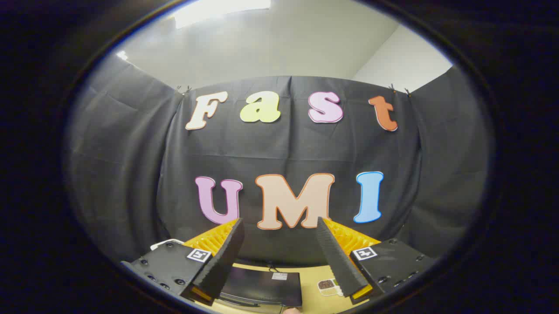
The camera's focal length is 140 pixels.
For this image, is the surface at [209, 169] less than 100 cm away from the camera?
yes
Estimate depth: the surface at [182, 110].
83.7 cm from the camera.
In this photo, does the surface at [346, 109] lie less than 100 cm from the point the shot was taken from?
yes
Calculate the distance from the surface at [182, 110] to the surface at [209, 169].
Just about 64.8 cm.
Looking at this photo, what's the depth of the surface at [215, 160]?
About 71.3 cm from the camera.
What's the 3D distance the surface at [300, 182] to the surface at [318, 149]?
20.0 cm
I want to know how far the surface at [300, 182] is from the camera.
Depth: 64.4 cm.
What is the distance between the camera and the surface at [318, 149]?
67.5 cm from the camera.
